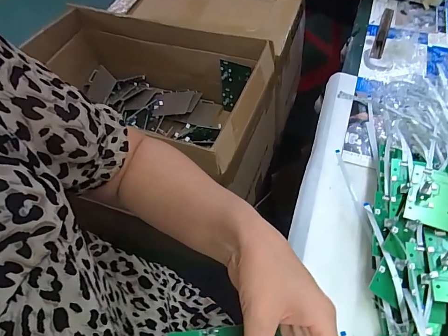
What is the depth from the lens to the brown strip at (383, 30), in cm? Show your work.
Edges: (390, 8), (374, 59)
Actual span parallel to the image plane ≈ 9.7 cm
Span in the image = √((390 - 374)² + (59 - 8)²) = 53 px
Focal length ≈ 330 px
Depth = focal length × actual span / span in the image = 330 × 9.7 / 53 = 60.4 cm
